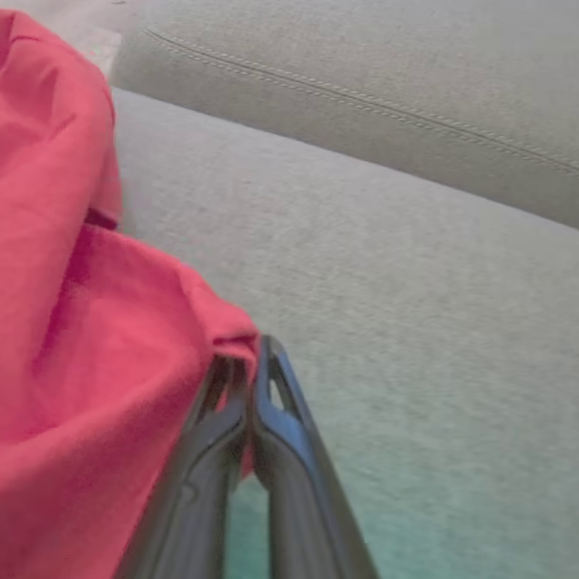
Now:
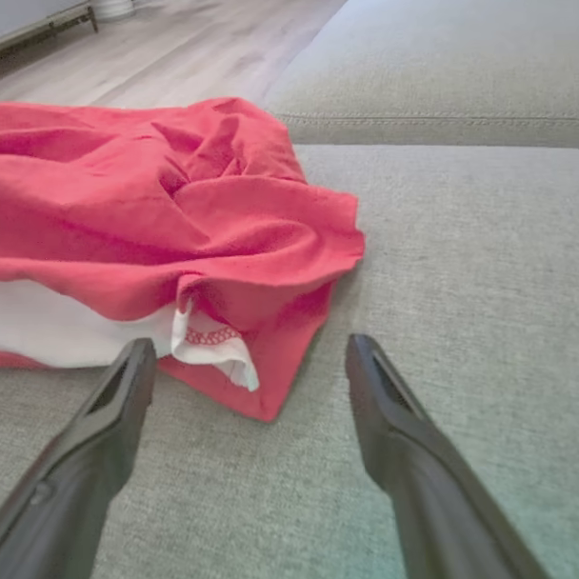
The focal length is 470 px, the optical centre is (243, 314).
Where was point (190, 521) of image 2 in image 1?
out of view
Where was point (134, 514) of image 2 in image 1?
out of view
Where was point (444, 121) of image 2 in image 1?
[341, 99]
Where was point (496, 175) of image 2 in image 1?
[341, 237]
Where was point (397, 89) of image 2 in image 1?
[298, 41]
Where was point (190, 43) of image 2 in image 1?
out of view
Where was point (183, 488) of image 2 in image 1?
out of view
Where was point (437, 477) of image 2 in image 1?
on the gripper
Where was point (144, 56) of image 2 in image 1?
out of view
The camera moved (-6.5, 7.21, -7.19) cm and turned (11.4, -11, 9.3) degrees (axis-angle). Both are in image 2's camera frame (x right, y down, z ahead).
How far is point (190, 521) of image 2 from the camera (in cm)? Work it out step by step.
Same point in image 1: out of view, so can't triangulate
Depth ~ 12.9 cm
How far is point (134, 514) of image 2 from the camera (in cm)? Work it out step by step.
Same point in image 1: out of view, so can't triangulate
Depth ~ 13.3 cm
